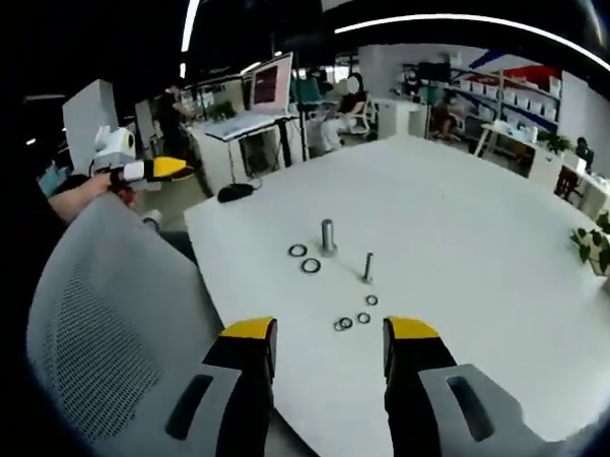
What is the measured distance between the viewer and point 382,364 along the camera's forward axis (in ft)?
0.713

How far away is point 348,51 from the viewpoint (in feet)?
13.496

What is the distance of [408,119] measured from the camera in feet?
10.109

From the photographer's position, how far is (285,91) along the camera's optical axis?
66.0 centimetres

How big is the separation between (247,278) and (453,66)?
6.002m

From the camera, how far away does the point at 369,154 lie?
0.798 meters

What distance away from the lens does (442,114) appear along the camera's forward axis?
10.769ft

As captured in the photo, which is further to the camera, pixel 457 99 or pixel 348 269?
pixel 457 99

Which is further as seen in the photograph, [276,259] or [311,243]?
[311,243]

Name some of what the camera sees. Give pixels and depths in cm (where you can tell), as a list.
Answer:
- table [510,236]
- thick stud [328,236]: 36.0 cm

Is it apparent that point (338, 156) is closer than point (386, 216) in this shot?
No

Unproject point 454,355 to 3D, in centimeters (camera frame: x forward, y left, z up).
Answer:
(19.7, -19.6, -17.4)

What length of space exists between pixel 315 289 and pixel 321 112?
281.4 centimetres

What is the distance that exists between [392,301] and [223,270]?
0.982 ft

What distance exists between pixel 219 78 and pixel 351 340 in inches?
212.96

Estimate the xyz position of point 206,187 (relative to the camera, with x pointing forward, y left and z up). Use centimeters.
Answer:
(278.9, 141.0, 57.5)

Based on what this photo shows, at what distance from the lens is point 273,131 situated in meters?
2.229

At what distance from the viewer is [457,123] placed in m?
3.425
